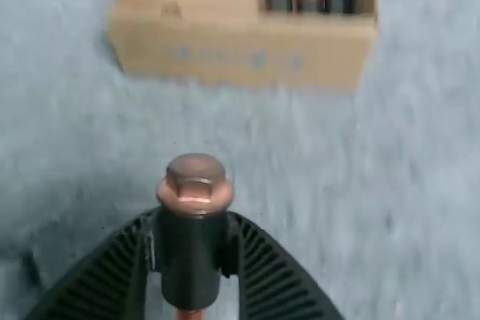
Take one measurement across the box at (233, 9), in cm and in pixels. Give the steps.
Physical size ≈ 15.3 cm
Edge pixels: (112, 9), (378, 9)
Size in the image = 378 - 112 = 266 px
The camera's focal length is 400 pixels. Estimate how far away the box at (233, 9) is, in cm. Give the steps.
Depth = focal length × physical size / size in the image = 400 × 15.3 / 266 = 23.0 cm
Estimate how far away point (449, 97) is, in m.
0.240
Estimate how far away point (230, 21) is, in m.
0.221
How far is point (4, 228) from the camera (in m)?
0.228
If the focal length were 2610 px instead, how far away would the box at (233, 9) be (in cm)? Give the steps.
Depth = focal length × physical size / size in the image = 2610 × 15.3 / 266 = 150.1 cm
